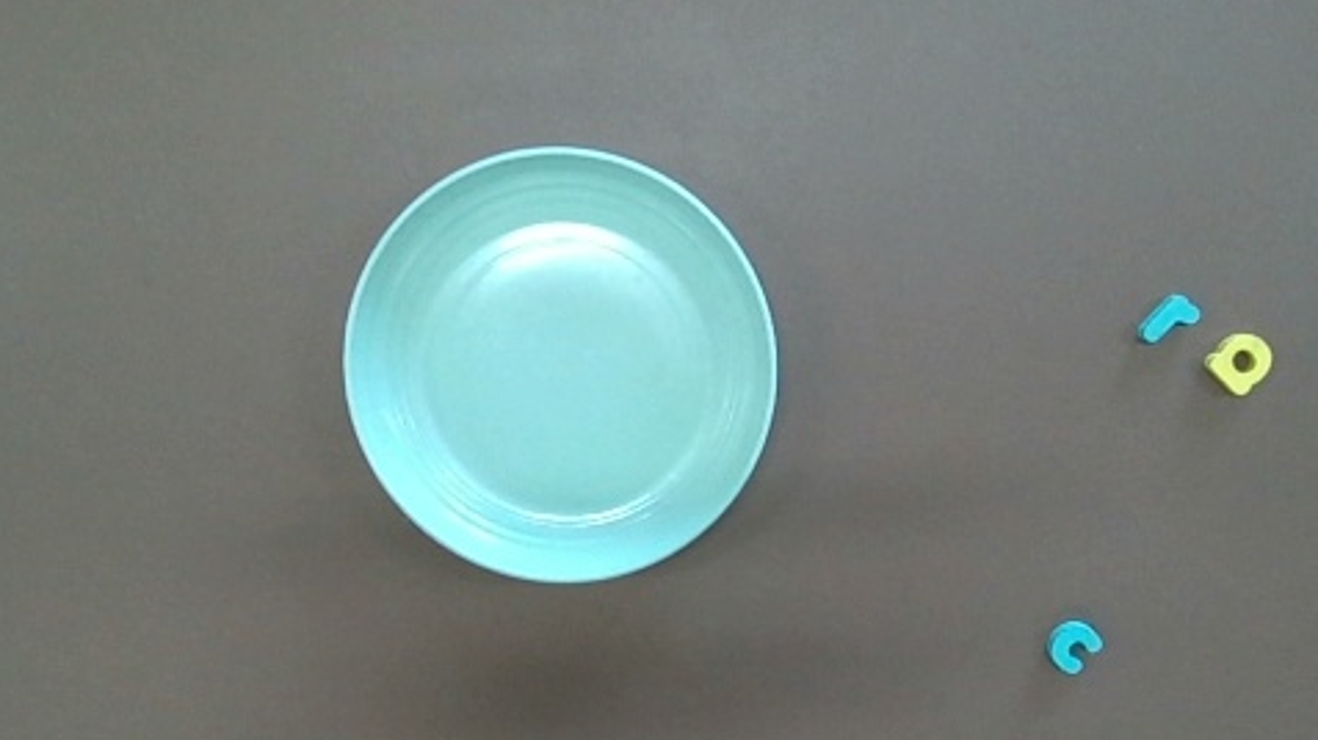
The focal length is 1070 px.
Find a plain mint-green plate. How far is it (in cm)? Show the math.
Position in the image: (562, 332)
Edges: (560, 150), (560, 581)
Size in the image = 581 - 150 = 431 px
True size ~ 19.6 cm
Distance = focal length * true size / size in the image = 1070 * 19.6 / 431 = 48.7 cm
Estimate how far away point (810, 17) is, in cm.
47.4
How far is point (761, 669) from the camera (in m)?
0.545
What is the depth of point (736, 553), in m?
0.531
